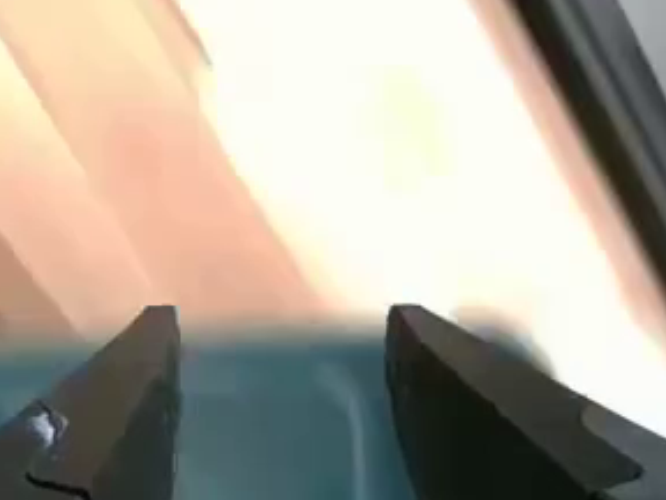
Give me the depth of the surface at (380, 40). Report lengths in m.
0.280m

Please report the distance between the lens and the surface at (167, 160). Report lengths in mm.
237mm

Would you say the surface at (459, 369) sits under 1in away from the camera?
no

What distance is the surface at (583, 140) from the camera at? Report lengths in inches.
12.8in

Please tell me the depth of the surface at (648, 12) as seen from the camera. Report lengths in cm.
165.7cm

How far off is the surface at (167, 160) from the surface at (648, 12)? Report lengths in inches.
65.2in

